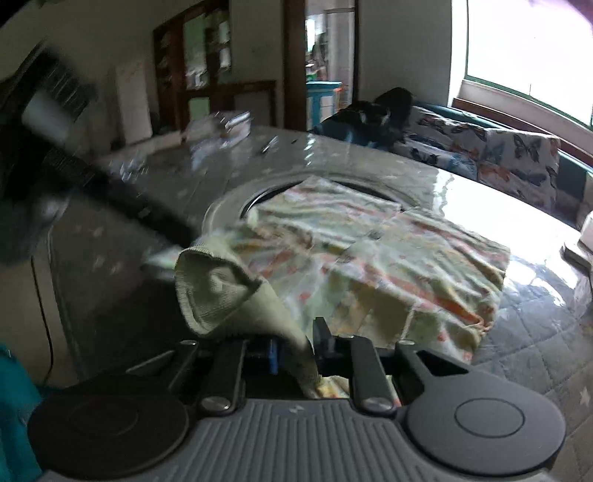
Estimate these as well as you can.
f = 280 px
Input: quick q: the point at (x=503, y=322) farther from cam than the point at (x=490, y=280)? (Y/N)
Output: N
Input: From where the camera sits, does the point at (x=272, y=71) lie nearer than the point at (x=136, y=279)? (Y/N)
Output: N
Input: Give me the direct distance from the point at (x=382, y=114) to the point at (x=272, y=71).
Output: 159.9 cm
